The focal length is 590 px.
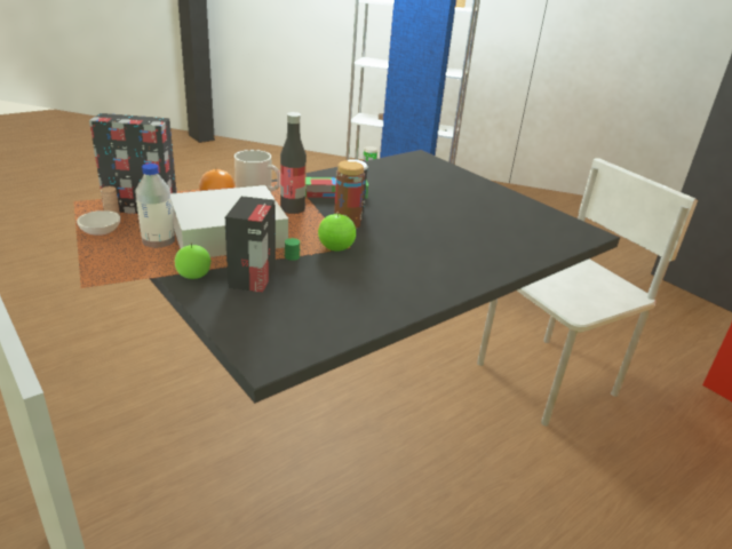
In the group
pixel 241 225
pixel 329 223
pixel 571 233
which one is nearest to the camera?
pixel 241 225

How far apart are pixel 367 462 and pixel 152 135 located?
1266mm

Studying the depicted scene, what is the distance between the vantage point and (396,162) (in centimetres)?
177.4

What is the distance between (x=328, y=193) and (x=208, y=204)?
0.346 m

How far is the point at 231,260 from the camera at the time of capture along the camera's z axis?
1080 millimetres

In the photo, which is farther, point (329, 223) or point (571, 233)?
point (571, 233)

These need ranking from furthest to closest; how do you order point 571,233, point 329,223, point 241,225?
1. point 571,233
2. point 329,223
3. point 241,225

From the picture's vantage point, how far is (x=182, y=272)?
110.3 cm

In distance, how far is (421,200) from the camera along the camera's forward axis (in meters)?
1.540

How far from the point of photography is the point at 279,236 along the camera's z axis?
1246 millimetres

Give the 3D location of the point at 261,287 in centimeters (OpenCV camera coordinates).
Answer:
(-19.6, 2.4, 110.2)

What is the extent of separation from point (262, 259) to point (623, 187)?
1.590m

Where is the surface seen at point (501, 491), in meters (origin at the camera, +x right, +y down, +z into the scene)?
(0.438, 0.702, 1.928)

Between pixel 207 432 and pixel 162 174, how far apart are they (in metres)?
1.075

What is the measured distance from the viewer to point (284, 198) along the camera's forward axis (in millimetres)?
1398

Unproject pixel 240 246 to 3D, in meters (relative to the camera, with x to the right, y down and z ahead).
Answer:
(-0.226, -0.051, 1.063)

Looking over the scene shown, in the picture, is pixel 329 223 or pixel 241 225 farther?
pixel 329 223

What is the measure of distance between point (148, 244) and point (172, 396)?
112.7 centimetres

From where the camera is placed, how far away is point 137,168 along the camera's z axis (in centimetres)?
129.7

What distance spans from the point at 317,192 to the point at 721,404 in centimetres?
191.7

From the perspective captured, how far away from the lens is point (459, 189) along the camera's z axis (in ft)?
5.341

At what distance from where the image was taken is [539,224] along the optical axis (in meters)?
1.464
